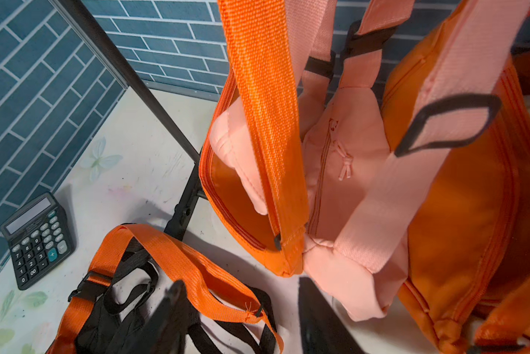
Q1. How far in front of the tool tip does the strap near (475, 52) sit along the approach axis, ignoring sideways offset? [centimeters] Number only.
A1. 3.9

Q2. Which direction, left or right, aligns the end effector with the strap near (475, 52)?
A2. right

Q3. Using the camera on my hand, how far up or down is the strap near (475, 52) from where I point? [centimeters]
A3. up by 7.5

